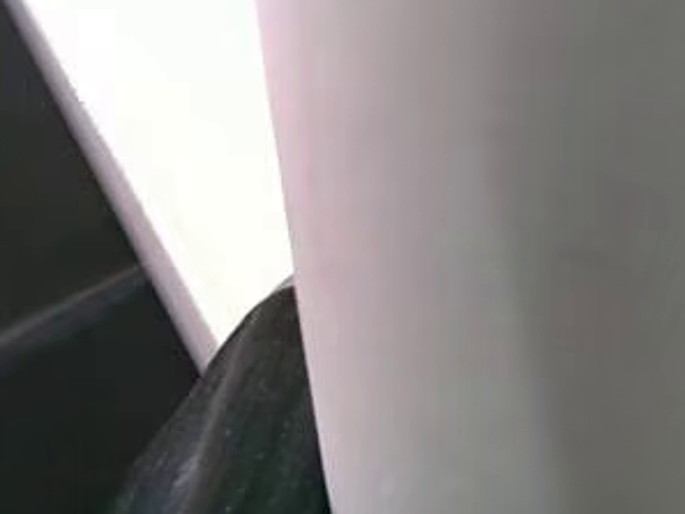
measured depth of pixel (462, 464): 0.05m.
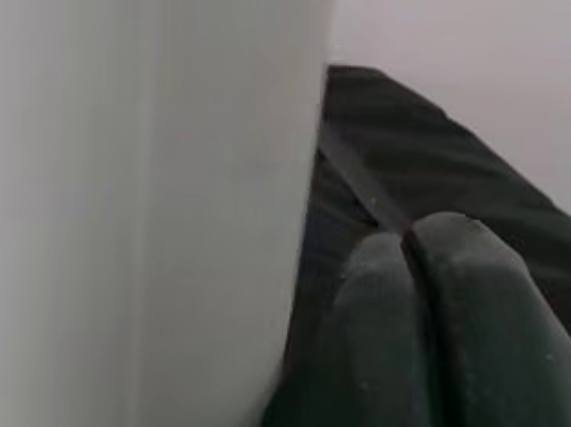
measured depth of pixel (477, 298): 0.07m.
